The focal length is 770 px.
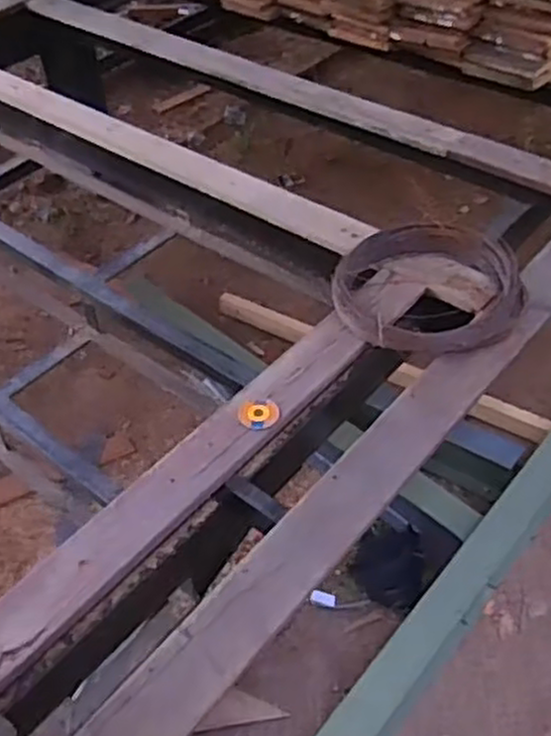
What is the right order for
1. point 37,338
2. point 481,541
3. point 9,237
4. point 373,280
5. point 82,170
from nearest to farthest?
point 373,280, point 481,541, point 9,237, point 82,170, point 37,338

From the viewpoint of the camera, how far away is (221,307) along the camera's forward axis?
2.33 meters

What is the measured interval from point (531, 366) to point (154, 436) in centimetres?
111.7

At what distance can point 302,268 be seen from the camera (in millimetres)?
1583

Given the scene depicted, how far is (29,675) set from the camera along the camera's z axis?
94.5 cm

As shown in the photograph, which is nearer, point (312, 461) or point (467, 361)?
point (467, 361)

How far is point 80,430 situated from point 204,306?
2.019 feet

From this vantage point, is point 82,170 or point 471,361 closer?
point 471,361

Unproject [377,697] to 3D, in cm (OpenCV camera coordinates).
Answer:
(18.3, 59.4, 139.6)

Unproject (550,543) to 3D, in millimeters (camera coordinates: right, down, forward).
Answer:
(622, 395, 1757)

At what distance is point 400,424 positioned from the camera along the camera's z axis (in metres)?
1.13

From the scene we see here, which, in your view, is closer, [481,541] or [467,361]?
[467,361]

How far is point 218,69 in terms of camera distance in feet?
6.71

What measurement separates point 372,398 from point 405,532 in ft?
1.25

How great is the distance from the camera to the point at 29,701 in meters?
0.96

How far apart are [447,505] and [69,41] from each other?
6.453 ft

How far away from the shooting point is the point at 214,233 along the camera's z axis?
1.68 metres

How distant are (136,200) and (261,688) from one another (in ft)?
3.68

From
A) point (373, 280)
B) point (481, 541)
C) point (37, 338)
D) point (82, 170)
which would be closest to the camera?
point (373, 280)

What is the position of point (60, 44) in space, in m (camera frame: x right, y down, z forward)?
(-0.723, -1.091, 2.561)

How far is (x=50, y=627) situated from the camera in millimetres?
915

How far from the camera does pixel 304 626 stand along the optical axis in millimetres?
1590

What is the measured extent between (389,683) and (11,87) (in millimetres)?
1665
